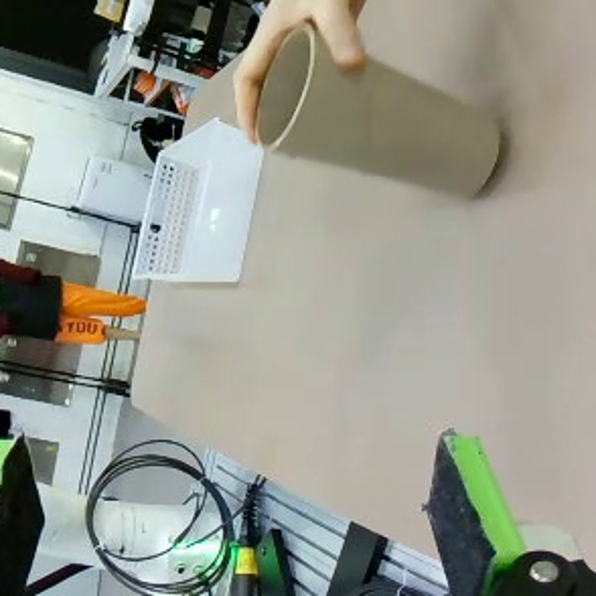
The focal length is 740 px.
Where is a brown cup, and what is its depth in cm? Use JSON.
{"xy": [367, 118], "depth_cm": 46.8}
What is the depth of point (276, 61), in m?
0.513
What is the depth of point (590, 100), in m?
0.439
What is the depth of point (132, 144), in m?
4.580
